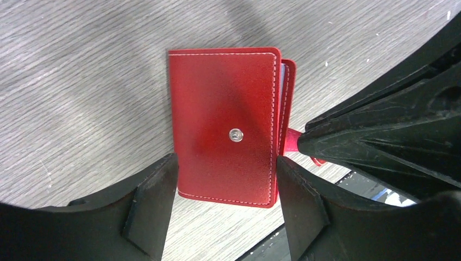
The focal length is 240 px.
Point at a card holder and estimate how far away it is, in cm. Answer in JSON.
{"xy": [231, 88], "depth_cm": 14.0}
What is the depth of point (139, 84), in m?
0.15
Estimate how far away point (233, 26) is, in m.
0.17
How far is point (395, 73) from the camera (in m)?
0.10
